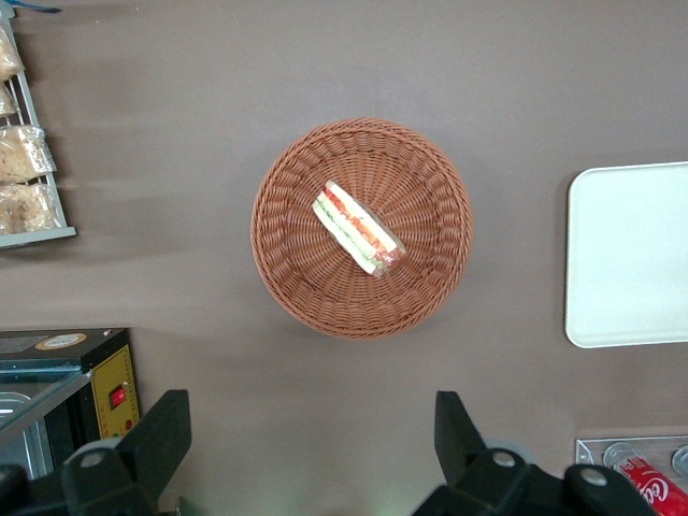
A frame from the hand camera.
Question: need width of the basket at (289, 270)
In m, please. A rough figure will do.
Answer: 0.29 meters.

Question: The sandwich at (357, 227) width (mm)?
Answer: 55 millimeters.

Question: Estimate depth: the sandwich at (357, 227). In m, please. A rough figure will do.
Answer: 0.51 meters.

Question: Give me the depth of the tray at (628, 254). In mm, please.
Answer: 605 millimeters.

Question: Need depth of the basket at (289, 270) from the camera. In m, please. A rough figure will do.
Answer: 0.60 meters.

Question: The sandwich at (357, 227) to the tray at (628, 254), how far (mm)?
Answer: 411 millimeters.

